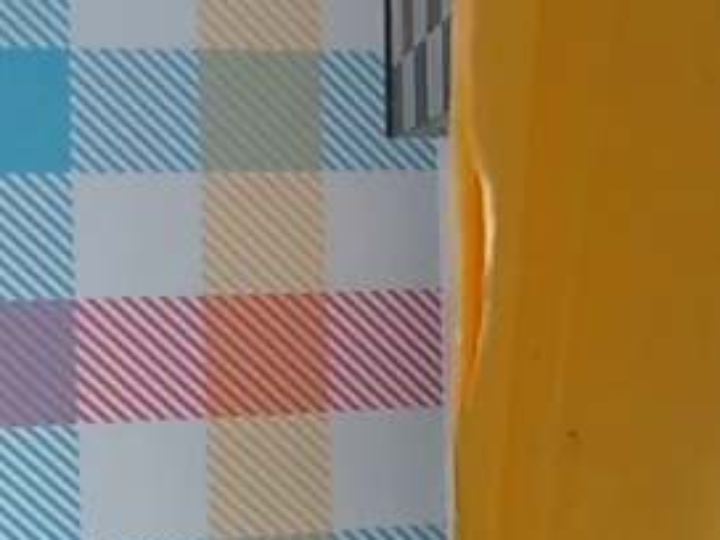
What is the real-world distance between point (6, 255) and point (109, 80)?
0.140 meters

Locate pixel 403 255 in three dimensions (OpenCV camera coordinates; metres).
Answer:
(0.033, -0.011, 0.761)

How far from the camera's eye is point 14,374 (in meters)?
0.737

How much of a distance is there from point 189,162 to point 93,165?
0.065 metres

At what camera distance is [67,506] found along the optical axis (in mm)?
741

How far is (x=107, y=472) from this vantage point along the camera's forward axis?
29.27 inches

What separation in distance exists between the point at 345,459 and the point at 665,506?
2.069 ft

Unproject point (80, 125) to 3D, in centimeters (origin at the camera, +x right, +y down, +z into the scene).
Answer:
(-19.2, -10.0, 73.9)

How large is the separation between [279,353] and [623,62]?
648mm

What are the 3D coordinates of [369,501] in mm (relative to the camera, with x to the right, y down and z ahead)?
(8, 168, 762)

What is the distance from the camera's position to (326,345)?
0.756 m

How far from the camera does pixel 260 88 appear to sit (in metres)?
0.750

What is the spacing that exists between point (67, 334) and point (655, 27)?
67.1 cm

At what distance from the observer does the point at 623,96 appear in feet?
0.386

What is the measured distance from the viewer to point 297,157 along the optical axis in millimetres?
753

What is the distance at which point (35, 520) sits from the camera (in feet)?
2.427

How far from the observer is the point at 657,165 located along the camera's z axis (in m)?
0.122
